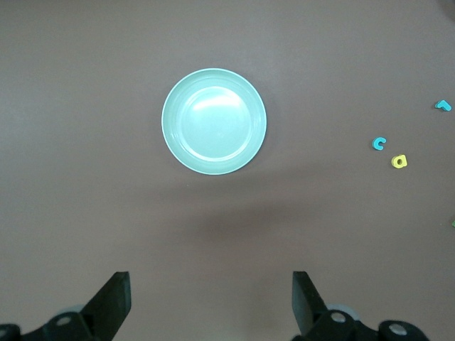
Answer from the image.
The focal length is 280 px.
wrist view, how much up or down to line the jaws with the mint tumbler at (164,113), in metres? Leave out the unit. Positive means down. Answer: Not in this picture.
